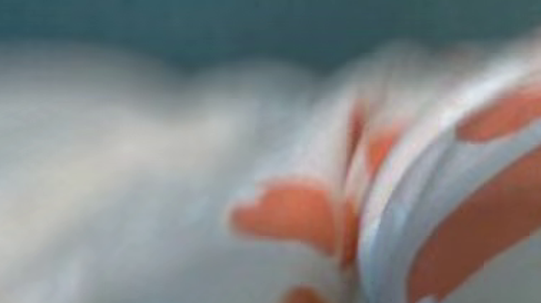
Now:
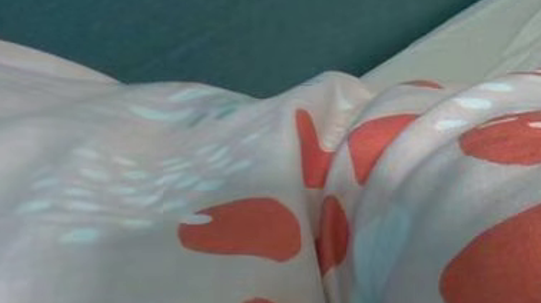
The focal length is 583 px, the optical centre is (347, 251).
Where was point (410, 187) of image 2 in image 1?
moved
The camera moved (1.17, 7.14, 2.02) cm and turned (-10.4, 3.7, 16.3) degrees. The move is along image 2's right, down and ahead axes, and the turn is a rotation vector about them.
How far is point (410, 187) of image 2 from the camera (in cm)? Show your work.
In image 1: it moved, so can't triangulate
Depth by eye ≈ 10.9 cm
